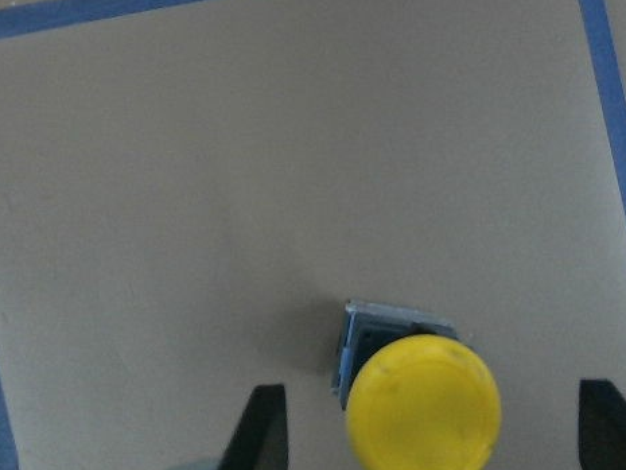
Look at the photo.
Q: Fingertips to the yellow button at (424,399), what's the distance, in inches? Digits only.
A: 0.4
